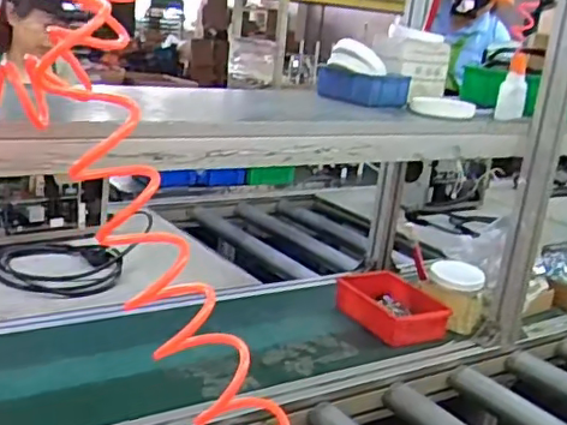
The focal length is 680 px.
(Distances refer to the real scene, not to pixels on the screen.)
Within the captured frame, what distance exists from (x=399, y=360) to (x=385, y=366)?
0.04 metres

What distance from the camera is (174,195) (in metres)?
2.12

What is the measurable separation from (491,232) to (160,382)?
819 millimetres

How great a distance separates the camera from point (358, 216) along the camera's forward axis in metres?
2.18

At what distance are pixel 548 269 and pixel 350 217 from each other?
2.548 feet

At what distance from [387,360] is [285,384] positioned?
0.695 ft

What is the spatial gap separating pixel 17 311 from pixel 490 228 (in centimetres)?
100.5

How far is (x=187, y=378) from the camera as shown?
1040mm

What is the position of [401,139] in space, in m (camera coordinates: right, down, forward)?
(0.184, -0.113, 1.065)

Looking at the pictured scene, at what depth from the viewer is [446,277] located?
133.0 centimetres

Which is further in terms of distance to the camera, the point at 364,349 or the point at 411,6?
the point at 411,6

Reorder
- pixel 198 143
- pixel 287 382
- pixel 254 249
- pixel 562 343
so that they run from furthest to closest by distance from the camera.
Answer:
pixel 254 249 → pixel 562 343 → pixel 287 382 → pixel 198 143

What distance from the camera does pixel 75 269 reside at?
1.37m

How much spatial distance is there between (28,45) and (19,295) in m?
0.71

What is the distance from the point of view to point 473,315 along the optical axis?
4.295ft

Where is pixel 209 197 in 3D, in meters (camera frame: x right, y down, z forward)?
(-0.241, -0.049, 2.203)

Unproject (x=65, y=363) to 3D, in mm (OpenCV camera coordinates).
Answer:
(-341, 236, 1042)

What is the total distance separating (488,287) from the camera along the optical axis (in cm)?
135.9

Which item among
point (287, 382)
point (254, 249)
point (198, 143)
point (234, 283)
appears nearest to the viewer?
point (198, 143)

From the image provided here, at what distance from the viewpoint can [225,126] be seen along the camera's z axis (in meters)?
0.87

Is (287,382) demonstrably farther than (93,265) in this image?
No

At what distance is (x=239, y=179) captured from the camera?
7.310 ft

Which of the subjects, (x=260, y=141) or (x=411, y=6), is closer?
(x=260, y=141)
